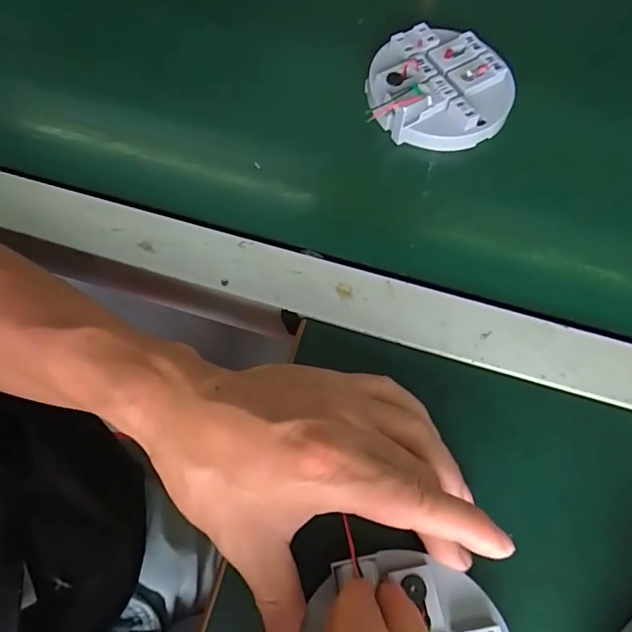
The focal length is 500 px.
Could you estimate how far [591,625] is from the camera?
0.249 m

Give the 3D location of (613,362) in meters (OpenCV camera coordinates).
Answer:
(0.174, 0.027, 0.291)

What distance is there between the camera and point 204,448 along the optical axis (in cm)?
22.0

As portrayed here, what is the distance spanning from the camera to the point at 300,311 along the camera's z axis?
0.986 ft

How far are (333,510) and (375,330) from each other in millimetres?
116

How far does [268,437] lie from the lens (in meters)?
0.217

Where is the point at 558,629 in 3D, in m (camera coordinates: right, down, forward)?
(0.122, 0.158, 0.250)

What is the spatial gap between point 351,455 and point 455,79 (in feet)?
0.927

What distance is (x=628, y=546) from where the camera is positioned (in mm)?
261

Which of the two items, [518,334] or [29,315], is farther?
[518,334]

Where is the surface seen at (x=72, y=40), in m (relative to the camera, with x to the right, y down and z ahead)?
(-0.430, -0.486, 0.881)

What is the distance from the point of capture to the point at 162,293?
1.112 ft

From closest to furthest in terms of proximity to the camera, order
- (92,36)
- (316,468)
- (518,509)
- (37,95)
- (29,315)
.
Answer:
(316,468) → (29,315) → (518,509) → (92,36) → (37,95)

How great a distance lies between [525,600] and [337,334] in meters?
0.171

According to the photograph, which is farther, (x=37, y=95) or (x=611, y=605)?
(x=37, y=95)

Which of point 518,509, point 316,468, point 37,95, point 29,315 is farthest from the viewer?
point 37,95

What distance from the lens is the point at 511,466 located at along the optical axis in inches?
11.22

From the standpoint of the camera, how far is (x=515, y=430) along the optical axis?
0.942ft

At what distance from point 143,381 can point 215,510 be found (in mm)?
67

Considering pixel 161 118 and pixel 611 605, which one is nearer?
pixel 611 605

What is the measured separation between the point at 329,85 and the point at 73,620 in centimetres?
79.3

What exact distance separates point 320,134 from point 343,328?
721 millimetres

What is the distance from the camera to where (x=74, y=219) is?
323mm
